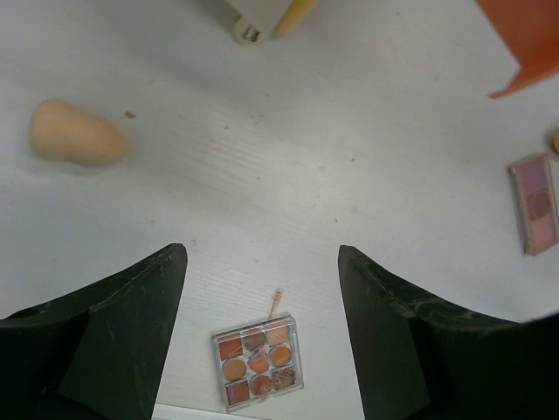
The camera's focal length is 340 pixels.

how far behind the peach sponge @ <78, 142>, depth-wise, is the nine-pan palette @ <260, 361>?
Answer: Approximately 0.082 metres.
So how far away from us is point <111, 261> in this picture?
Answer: About 0.254 metres.
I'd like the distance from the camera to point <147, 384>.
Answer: The camera is 0.108 metres from point <147, 384>.
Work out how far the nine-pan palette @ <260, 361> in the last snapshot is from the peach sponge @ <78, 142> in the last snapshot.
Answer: They're about 0.219 metres apart.
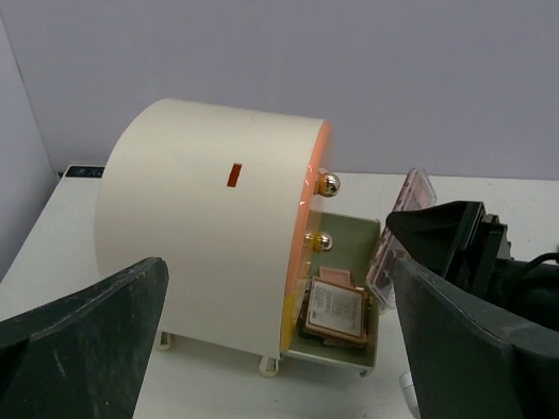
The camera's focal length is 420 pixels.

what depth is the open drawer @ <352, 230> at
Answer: I'd estimate 0.537 metres.
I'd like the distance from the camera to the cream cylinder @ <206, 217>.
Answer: Roughly 0.326 metres from the viewpoint.
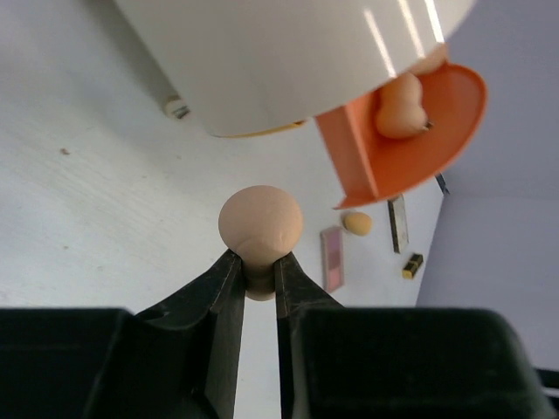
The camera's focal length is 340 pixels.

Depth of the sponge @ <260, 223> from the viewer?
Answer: The depth is 0.126 metres.
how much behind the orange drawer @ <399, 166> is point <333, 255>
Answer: My estimate is 0.305 metres.
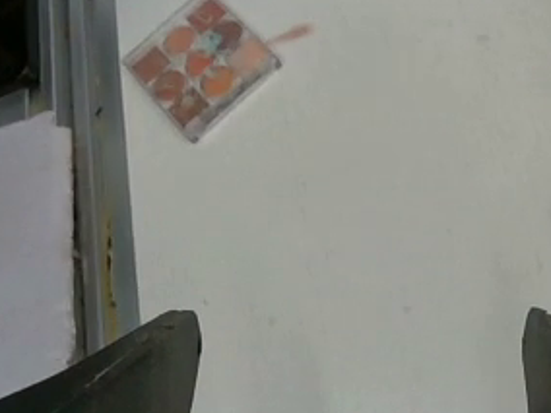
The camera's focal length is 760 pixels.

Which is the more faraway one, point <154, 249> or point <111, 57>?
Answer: Farther: point <111, 57>
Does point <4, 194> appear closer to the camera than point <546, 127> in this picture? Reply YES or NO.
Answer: NO
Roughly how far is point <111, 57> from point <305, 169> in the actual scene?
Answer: approx 0.153 metres
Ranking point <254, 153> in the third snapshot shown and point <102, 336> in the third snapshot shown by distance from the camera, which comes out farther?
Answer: Point <254, 153> in the third snapshot shown is deeper.
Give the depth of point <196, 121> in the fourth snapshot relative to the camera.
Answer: Maybe 0.424 metres.
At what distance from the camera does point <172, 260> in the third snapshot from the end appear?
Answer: Somewhere near 0.337 metres.
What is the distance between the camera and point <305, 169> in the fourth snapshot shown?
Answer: 0.390 metres.
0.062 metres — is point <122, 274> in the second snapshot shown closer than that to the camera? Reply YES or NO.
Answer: NO
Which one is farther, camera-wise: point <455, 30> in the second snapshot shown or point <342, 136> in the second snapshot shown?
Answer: I'd go with point <342, 136> in the second snapshot shown.
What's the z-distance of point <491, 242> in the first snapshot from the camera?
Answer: 0.366 metres, roughly.
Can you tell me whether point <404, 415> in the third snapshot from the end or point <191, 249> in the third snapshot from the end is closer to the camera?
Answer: Point <191, 249> in the third snapshot from the end, by the look of it.
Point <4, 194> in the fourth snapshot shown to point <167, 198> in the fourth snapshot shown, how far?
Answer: roughly 0.105 metres
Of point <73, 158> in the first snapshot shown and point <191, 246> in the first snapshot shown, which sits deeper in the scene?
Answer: That's point <191, 246> in the first snapshot shown.
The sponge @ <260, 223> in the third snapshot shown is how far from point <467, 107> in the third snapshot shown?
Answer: That's roughly 0.244 metres.
